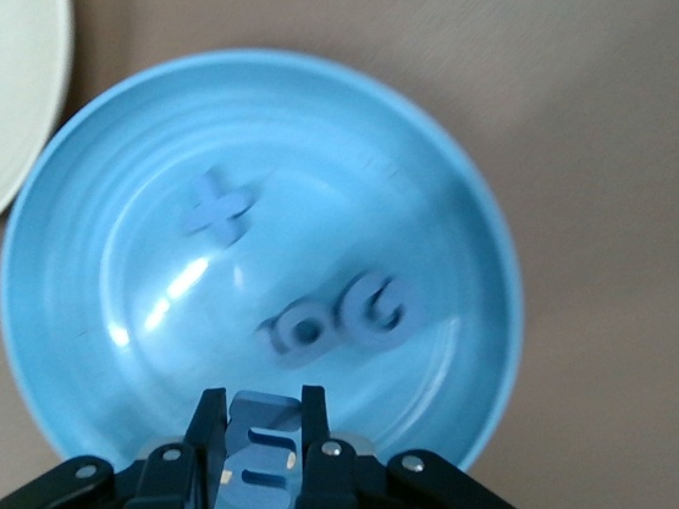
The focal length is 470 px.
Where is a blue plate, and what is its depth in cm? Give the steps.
Location: (145, 191)
Edges: (1, 259), (514, 261)
Size in the image = sqrt((514 - 1)^2 + (261 - 259)^2) = 513 px
Real size ≈ 19.2 cm
Depth = focal length * real size / size in the image = 470 * 19.2 / 513 = 17.6 cm
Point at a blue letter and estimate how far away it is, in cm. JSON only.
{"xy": [264, 452], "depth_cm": 14.9}
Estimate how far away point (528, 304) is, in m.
0.19
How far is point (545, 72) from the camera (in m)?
0.17
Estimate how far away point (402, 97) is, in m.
0.18
